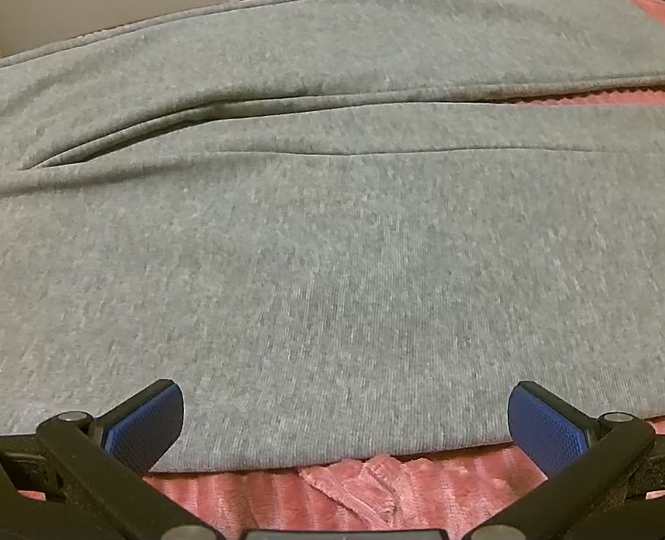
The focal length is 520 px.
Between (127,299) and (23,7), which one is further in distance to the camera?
(23,7)

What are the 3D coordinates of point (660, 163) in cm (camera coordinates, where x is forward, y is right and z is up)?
(26.7, 19.7, 6.4)

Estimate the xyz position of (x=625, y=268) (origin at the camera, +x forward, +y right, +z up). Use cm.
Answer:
(21.9, 13.7, 0.1)

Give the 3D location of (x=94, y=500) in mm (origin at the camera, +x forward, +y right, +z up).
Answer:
(61, -33, -31)

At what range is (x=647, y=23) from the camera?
41.3 centimetres

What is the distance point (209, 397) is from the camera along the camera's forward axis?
193 millimetres

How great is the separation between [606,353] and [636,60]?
315 millimetres

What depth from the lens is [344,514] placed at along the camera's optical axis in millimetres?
168

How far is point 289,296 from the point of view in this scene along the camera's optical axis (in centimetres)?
22.1

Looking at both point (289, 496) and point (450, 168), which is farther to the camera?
point (450, 168)

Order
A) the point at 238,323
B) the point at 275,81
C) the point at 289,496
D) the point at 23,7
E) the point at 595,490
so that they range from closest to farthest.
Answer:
the point at 595,490
the point at 289,496
the point at 238,323
the point at 275,81
the point at 23,7

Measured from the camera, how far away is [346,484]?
174mm

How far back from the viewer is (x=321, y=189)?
258mm

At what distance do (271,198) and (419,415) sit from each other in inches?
5.09

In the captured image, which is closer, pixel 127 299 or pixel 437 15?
pixel 127 299

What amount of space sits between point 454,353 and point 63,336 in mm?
168

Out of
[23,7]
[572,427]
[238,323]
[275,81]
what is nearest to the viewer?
[572,427]

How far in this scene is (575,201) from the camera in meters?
0.248

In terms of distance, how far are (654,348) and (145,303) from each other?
0.223 metres

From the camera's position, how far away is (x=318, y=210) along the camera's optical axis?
0.817 feet

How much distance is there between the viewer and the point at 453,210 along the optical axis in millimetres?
246

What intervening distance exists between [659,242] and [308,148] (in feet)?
0.631

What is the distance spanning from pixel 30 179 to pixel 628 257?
328 millimetres
